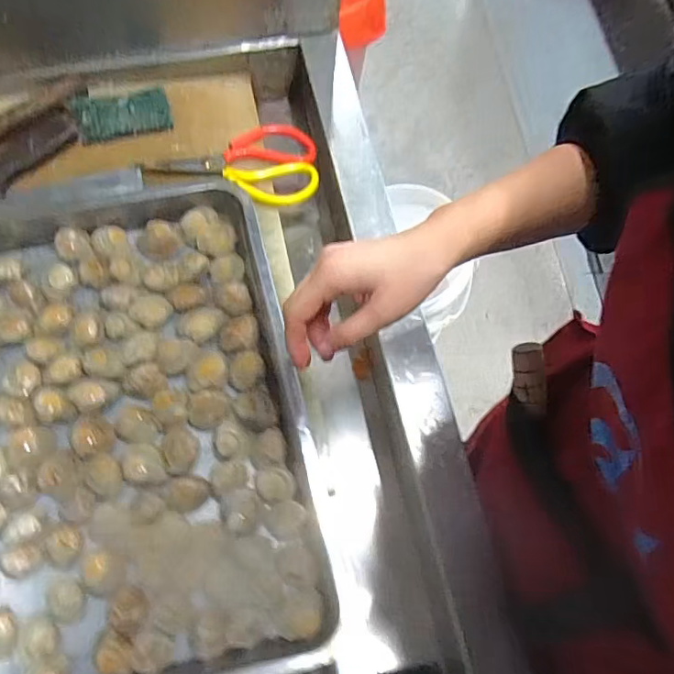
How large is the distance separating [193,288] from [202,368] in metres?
0.092

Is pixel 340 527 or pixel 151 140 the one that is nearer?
pixel 340 527

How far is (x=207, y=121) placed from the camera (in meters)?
0.707

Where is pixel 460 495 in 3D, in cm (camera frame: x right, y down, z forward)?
(11.3, 14.9, 48.5)

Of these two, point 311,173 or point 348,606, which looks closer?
point 348,606

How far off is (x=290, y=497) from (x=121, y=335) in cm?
24.2

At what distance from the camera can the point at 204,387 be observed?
506 mm

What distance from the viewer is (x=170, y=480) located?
1.531ft

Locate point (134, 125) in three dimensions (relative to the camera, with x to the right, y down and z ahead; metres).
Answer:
(-0.257, -0.260, 0.675)

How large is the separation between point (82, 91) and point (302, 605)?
2.188 ft

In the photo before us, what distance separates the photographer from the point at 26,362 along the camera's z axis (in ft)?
1.650

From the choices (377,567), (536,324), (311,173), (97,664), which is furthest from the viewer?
(536,324)

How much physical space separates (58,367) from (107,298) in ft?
0.294

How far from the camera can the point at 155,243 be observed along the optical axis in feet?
1.913

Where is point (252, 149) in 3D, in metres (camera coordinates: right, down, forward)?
(-0.107, -0.224, 0.668)

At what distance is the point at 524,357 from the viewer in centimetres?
43.5

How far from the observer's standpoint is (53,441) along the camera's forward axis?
475mm

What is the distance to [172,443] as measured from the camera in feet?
1.584

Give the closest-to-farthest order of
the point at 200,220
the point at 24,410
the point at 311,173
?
the point at 24,410 < the point at 200,220 < the point at 311,173

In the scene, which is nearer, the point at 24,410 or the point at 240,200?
the point at 24,410

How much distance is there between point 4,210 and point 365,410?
46.1 cm

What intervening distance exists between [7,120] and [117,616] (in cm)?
58.6

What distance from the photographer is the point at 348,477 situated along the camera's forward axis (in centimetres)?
57.6
